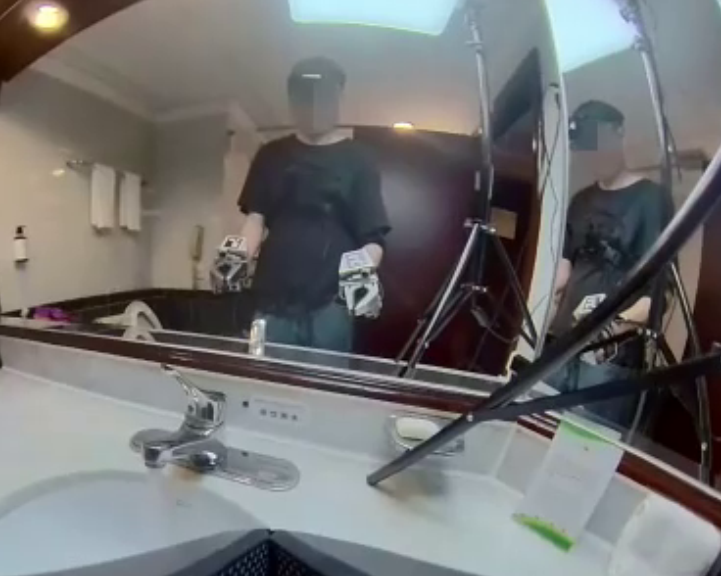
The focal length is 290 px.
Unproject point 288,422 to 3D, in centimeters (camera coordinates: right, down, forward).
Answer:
(-10.3, 20.2, 40.9)

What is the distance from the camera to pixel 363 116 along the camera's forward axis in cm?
180.9

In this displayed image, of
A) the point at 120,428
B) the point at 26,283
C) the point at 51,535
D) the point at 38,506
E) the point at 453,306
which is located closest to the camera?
the point at 51,535

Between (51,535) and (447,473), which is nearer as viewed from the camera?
(51,535)

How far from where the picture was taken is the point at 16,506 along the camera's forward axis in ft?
0.427

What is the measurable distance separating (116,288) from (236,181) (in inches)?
40.36

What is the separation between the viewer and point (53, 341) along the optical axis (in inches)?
16.11

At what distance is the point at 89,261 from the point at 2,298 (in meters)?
0.534

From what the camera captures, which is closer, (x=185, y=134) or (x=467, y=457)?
(x=467, y=457)

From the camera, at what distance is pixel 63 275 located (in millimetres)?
1043

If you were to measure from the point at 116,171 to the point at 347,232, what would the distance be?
1.408m

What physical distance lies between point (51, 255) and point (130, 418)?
4.217ft

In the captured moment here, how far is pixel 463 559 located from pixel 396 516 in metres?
0.092

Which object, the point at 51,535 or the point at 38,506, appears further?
the point at 38,506

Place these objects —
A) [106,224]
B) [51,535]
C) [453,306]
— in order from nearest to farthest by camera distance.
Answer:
[51,535], [453,306], [106,224]

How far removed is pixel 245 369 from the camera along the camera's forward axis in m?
0.401

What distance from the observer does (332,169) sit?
1041 millimetres

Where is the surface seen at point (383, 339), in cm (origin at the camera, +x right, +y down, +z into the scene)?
(13.3, 28.7, 169.8)

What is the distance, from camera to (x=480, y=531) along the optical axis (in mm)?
281

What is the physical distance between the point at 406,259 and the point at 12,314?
6.660 feet

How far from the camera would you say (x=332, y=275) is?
3.416 feet

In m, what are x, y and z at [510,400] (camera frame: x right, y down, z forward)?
(0.129, 0.085, 0.235)

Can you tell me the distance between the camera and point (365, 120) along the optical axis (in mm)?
1805
